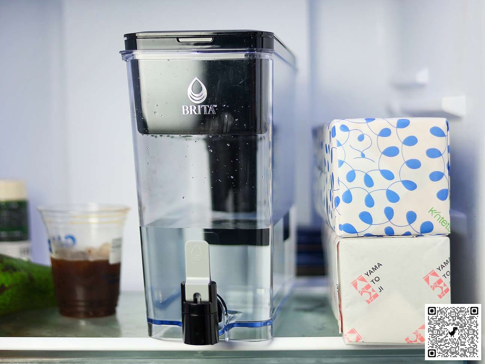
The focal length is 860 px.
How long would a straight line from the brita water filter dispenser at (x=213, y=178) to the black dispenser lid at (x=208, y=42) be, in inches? 4.8
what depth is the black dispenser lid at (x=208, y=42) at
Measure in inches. 29.4
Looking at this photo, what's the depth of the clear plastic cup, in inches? 33.5
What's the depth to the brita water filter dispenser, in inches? 30.4
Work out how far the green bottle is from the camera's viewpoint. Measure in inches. 36.7
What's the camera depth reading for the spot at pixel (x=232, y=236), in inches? 30.3
